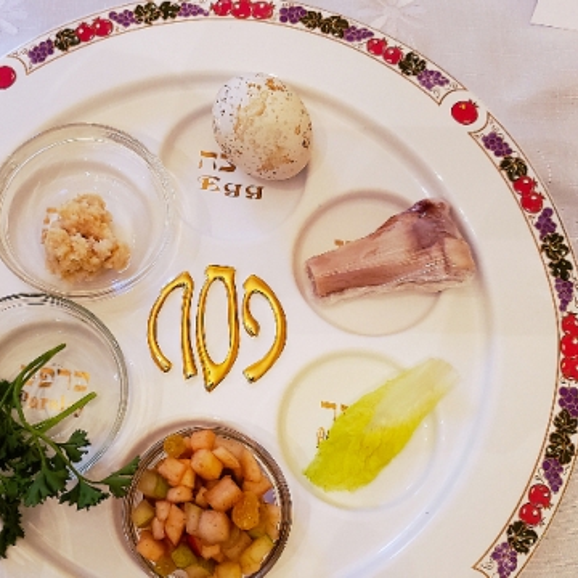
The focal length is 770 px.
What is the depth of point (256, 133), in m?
0.35
